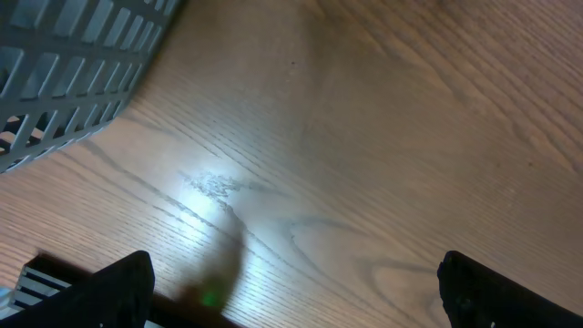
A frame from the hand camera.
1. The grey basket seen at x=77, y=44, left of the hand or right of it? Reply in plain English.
Aligning the TCP with the grey basket seen at x=77, y=44 requires a shift to the left.
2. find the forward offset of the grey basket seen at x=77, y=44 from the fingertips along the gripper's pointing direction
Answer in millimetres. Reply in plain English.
Moving straight along its axis, the tool tip reaches the level of the grey basket seen at x=77, y=44 after 99 millimetres.
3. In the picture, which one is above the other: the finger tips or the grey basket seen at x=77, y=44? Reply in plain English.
The grey basket seen at x=77, y=44 appears above the finger tips in the picture.
